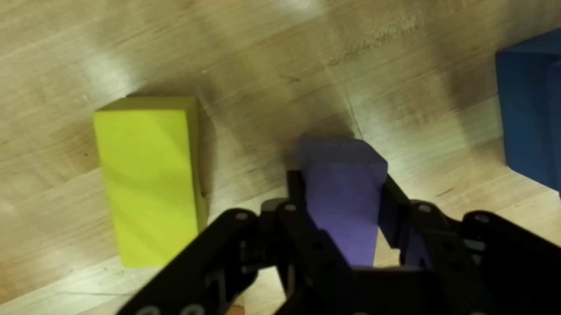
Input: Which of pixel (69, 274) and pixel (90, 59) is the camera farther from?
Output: Pixel (69, 274) lies farther out.
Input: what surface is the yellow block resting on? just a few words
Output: a light wooden surface
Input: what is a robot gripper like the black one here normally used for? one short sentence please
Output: it's used for grabbing and moving objects.
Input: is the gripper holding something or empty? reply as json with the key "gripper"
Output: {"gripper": "holding something"}
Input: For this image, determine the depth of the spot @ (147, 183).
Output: Looks like 13.8 centimetres.
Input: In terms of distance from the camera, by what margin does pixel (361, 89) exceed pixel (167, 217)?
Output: 2.8 centimetres, approximately.
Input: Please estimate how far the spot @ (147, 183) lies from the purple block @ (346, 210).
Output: I get 9.0 centimetres.
